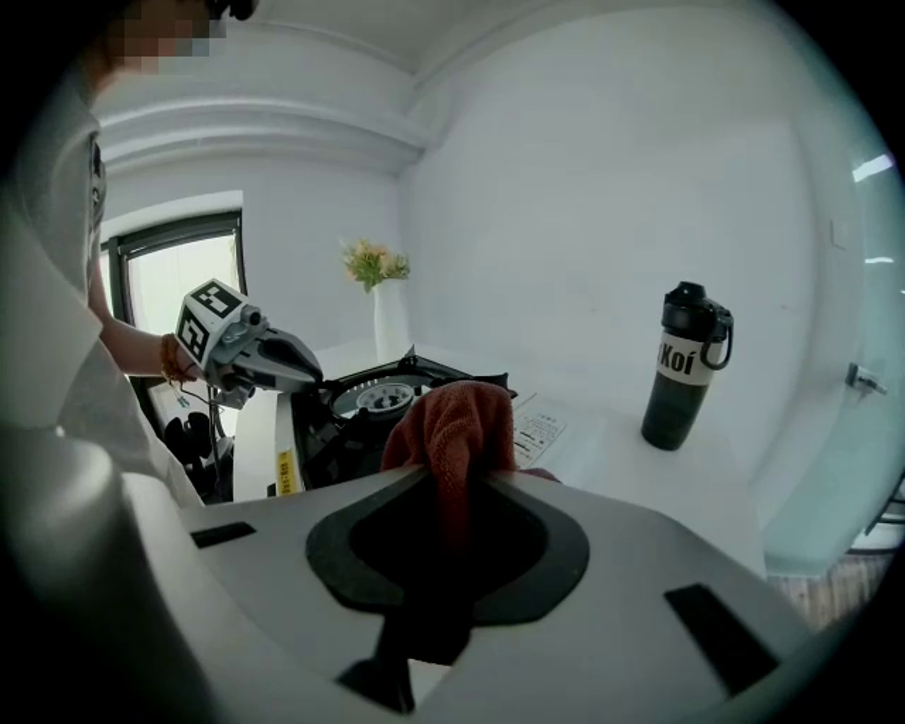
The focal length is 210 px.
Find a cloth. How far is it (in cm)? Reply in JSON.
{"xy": [473, 436], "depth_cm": 10.1}
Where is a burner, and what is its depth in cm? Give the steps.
Position in the image: (382, 398)
Opposite edges: (357, 403), (414, 393)
Apparent size = sqrt((414 - 357)^2 + (403 - 393)^2) = 58 px
True size ≈ 7.0 cm
Depth = focal length * true size / apparent size = 210 * 7.0 / 58 = 25.3 cm
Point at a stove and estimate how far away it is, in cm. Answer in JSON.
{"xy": [331, 413], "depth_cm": 21.5}
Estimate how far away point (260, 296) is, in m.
0.955
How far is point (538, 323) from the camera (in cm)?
90.6
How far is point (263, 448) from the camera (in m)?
0.257
